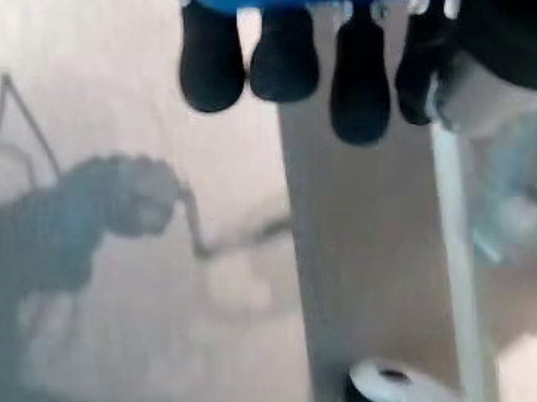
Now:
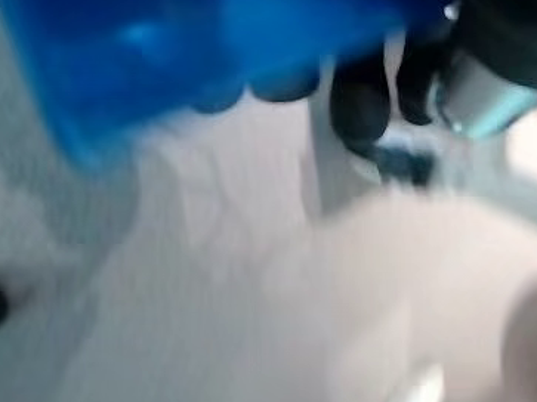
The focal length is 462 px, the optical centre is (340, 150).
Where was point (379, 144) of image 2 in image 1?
out of view
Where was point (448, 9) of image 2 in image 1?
on the gripper
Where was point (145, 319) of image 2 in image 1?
out of view
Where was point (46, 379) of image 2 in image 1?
out of view
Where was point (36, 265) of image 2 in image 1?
out of view
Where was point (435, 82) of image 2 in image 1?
on the gripper
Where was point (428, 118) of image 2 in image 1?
on the gripper
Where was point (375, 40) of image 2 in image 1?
on the gripper
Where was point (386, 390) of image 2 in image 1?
out of view
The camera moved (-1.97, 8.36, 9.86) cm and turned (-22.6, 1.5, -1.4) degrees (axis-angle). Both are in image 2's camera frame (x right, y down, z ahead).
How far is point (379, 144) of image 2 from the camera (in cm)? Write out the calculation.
Same point in image 1: out of view, so can't triangulate
Depth by eye ~ 52.5 cm
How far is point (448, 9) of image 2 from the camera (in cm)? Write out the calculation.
Same point in image 1: it moves with the camera, so can't triangulate
Depth by eye ~ 9.5 cm
